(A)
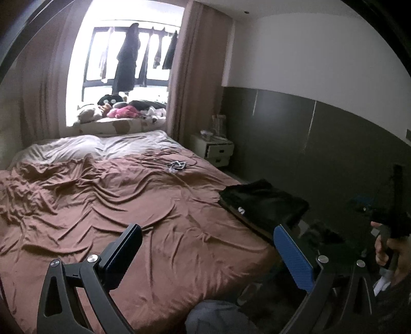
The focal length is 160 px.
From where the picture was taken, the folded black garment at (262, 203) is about 61.9 cm away.
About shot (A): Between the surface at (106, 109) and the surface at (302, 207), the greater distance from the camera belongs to the surface at (106, 109).
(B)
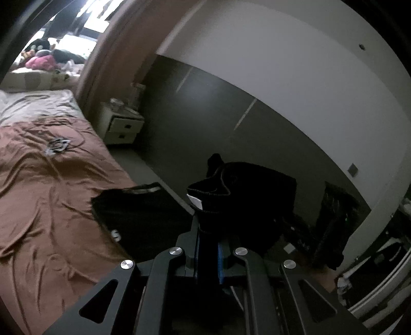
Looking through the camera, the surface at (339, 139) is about 87.1 cm away.
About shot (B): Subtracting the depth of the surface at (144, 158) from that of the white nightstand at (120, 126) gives -30.0 cm.
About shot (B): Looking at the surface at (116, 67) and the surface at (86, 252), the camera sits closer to the surface at (86, 252).
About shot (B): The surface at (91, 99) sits 103.8 cm from the camera.
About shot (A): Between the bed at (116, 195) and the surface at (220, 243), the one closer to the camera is the surface at (220, 243).
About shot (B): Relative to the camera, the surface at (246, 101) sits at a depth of 110.6 cm.
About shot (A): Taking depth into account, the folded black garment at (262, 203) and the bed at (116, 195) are 66.2 cm apart.
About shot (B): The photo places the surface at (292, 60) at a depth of 86.4 cm.
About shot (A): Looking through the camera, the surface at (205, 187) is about 83.0 cm away.
